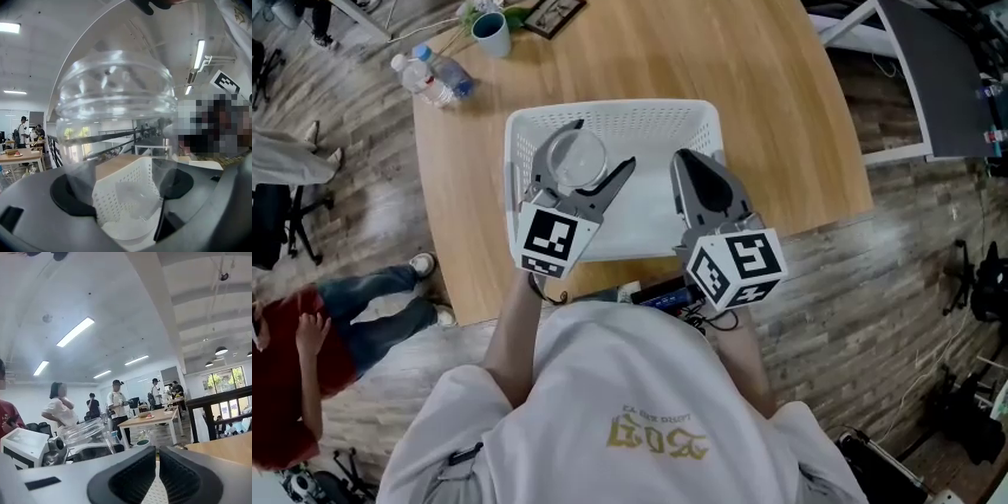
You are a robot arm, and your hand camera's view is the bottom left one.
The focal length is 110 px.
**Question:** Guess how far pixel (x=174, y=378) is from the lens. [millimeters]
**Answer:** 4981 millimeters or so.

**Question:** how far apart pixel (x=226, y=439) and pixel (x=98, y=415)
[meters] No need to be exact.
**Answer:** 3.58 meters or so.

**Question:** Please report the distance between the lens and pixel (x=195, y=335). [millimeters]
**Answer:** That's 4196 millimeters.

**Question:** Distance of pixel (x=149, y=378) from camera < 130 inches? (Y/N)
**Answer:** N

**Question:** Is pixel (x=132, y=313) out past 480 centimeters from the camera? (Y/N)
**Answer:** N

